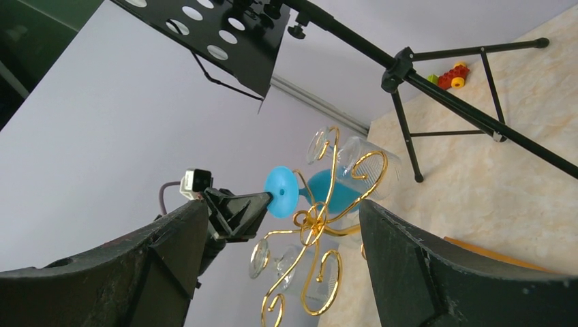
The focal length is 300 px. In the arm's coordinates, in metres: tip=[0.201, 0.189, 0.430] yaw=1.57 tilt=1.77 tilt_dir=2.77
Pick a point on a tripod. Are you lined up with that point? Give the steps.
Tripod: pixel (400, 73)
Where the gripper would land if lowered straight down: below the image
Gap right in the image ≈ 0.101 m
Gap up in the image ≈ 0.326 m
Image right, in the arm's axes = (cos(yaw), sin(yaw)) = (cos(1.57), sin(1.57)) = (0.001, 1.000)
Image up, in the arm's axes = (-sin(yaw), cos(yaw)) = (-1.000, 0.001)
Move = gap right × image right + gap up × image up = 0.101 × (0.001, 1.000) + 0.326 × (-1.000, 0.001) = (-0.326, 0.101) m
New position = tip + move = (0.201, 0.189) + (-0.326, 0.101) = (-0.125, 0.290) m
Distance to move = √((-0.326)² + 0.101²) = 0.341 m
Lined up (within 0.02 m)? 0.341 ≥ 0.02, so no
